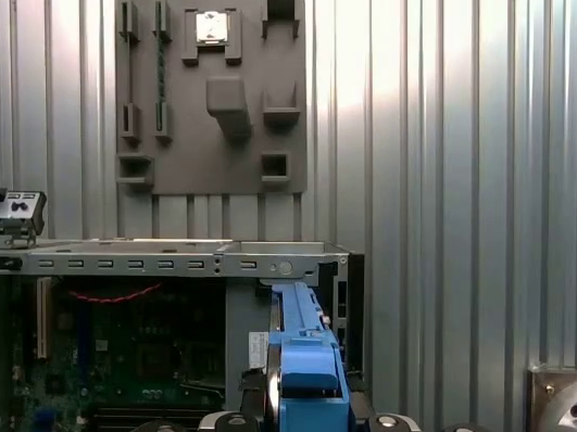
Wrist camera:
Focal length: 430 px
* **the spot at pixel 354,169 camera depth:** 48 cm
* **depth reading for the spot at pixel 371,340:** 48 cm
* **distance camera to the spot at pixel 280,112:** 44 cm
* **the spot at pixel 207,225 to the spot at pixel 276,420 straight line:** 37 cm
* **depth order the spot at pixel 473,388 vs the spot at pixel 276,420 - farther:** the spot at pixel 473,388
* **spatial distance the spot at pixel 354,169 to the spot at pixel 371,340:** 19 cm
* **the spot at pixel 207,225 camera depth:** 48 cm
